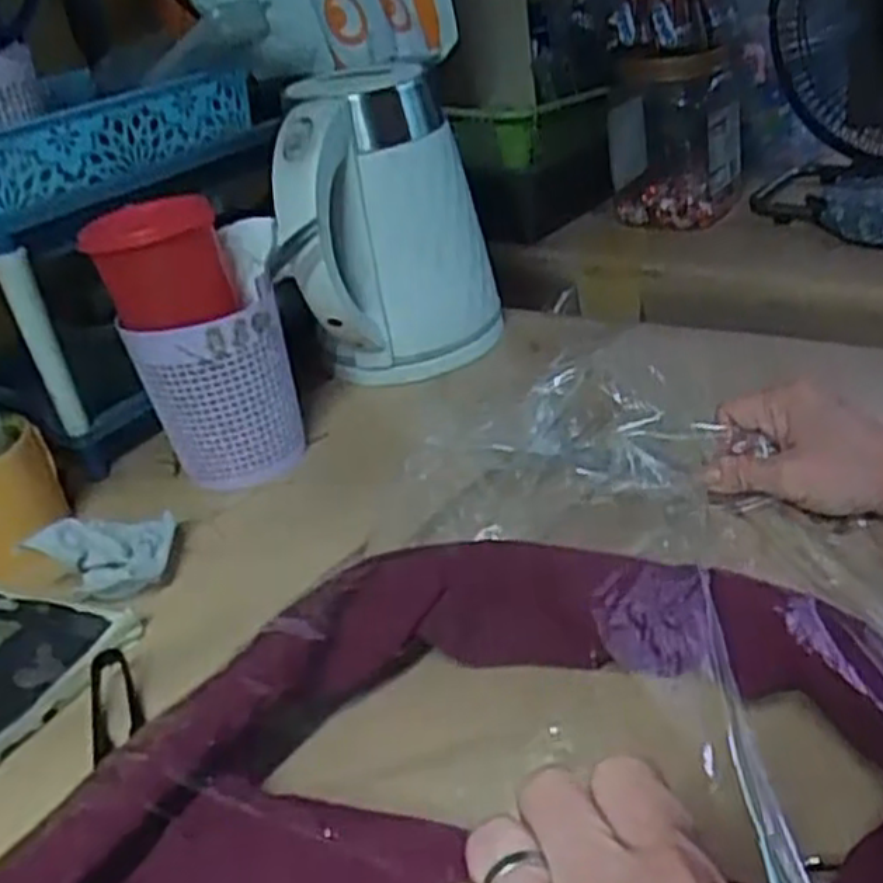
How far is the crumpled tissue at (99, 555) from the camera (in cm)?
56.0
